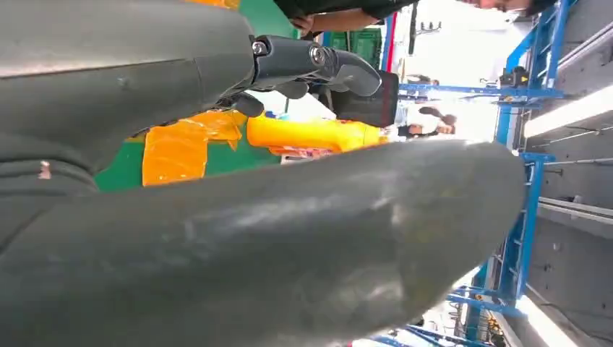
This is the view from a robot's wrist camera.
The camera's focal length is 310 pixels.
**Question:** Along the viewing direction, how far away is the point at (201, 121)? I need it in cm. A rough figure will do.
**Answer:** 48 cm

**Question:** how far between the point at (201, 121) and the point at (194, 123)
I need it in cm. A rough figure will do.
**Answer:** 2 cm

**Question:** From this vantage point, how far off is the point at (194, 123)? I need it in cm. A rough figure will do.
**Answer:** 46 cm

